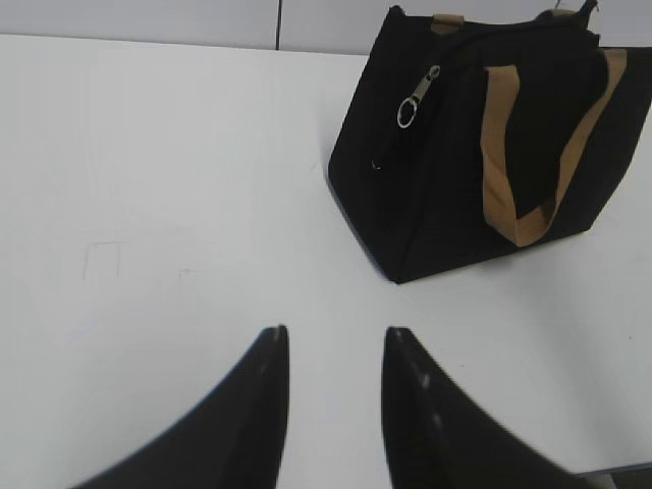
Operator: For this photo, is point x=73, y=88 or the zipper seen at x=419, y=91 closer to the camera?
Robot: The zipper seen at x=419, y=91.
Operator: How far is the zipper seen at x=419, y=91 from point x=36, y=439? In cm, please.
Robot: 34.2 cm.
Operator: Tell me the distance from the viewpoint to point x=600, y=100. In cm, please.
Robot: 35.8 cm.
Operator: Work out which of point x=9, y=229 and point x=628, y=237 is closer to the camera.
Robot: Point x=9, y=229.
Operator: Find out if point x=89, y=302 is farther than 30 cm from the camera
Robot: Yes.
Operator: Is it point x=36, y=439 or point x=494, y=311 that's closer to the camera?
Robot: Point x=36, y=439.
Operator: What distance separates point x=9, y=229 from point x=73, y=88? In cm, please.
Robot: 21.9 cm.
